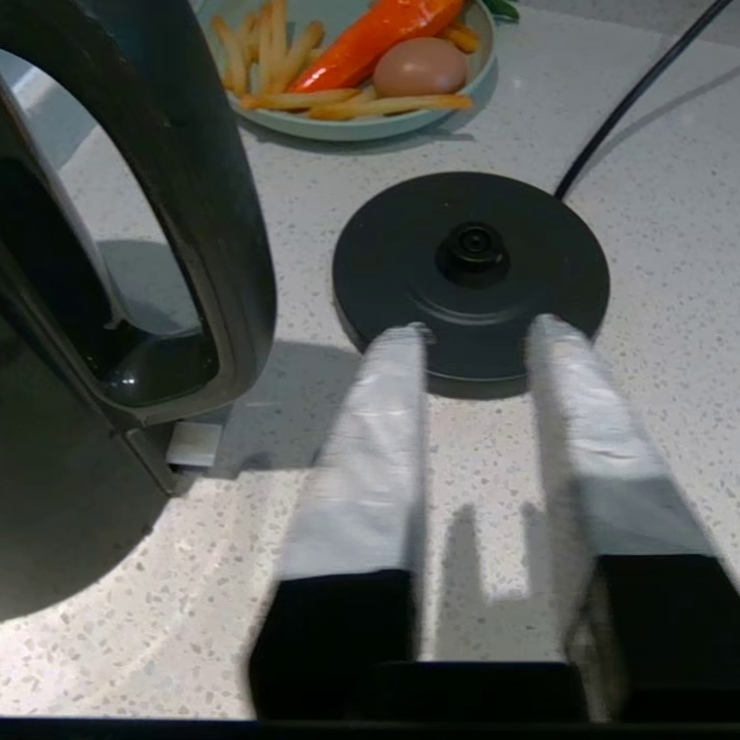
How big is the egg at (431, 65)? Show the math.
True span ~ 5.5 cm
Edge pixels: (376, 69), (467, 63)
Span in pixels = sqrt((467 - 376)**2 + (69 - 63)**2) = 91 px
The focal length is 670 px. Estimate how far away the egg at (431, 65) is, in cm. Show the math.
Depth = focal length * true span / span in pixels = 670 * 5.5 / 91 = 40.5 cm
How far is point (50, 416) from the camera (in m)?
0.192
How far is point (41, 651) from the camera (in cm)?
24.4
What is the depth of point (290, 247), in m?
0.358
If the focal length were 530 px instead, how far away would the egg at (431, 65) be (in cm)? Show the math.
Depth = focal length * true span / span in pixels = 530 * 5.5 / 91 = 32.0 cm
